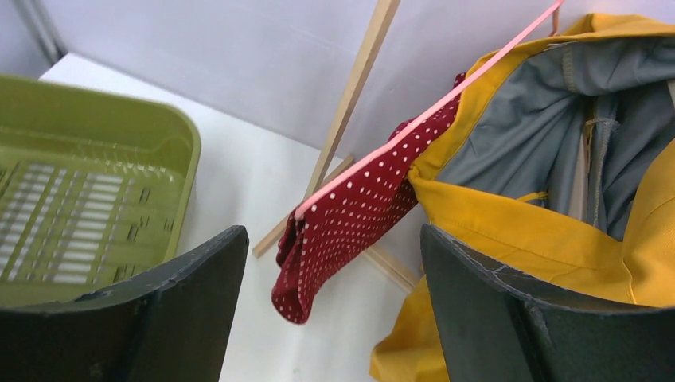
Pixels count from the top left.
[request] How far do I need to slide sideways to line up with the red dotted cloth near x=357, y=212?
[reply] 19 mm right
[request] How much more must the gripper move forward for its fingers to be level with the red dotted cloth near x=357, y=212?
[reply] 81 mm
